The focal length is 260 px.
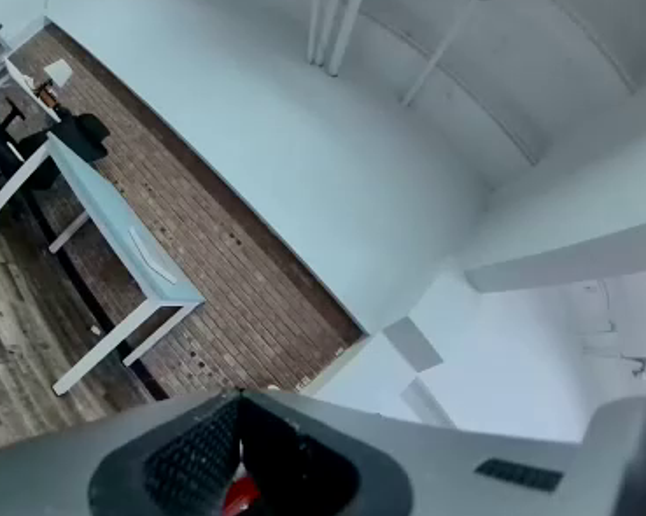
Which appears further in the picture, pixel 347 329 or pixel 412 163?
pixel 412 163

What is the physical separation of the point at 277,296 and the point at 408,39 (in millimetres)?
2271

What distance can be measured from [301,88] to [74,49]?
2.95m

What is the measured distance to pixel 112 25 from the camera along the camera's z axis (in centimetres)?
176.7

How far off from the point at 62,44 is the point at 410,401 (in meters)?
5.36

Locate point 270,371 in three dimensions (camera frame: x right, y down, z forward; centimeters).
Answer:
(-33.9, 80.7, 175.8)

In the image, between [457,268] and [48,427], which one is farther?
[457,268]

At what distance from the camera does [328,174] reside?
1.97 metres

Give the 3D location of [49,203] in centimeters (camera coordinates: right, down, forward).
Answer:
(-232.1, -49.9, 147.7)

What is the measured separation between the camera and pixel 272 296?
1.85 metres

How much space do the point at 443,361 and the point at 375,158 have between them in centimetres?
154.2

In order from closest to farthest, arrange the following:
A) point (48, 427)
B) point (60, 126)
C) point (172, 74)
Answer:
point (48, 427), point (60, 126), point (172, 74)

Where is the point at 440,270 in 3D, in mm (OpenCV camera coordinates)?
(805, 82, 1846)

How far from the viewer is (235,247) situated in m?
1.84

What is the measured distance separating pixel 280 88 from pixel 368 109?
2.534 feet

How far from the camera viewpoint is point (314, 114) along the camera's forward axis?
2050 millimetres

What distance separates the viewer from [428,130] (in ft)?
7.53

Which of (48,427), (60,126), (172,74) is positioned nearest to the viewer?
(48,427)

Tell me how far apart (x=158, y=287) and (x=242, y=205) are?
3.683 ft

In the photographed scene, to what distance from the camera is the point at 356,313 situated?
6.064 ft

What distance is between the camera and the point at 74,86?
1700mm

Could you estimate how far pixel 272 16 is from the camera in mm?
2196

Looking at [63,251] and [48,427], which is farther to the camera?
[63,251]
